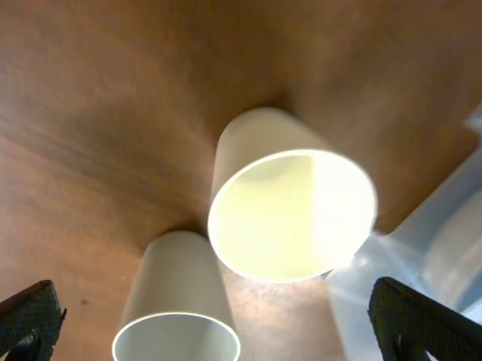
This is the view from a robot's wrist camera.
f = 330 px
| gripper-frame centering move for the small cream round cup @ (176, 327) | left: 3.1 cm; down: 13.2 cm |
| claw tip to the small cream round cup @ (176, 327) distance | 16.8 cm |
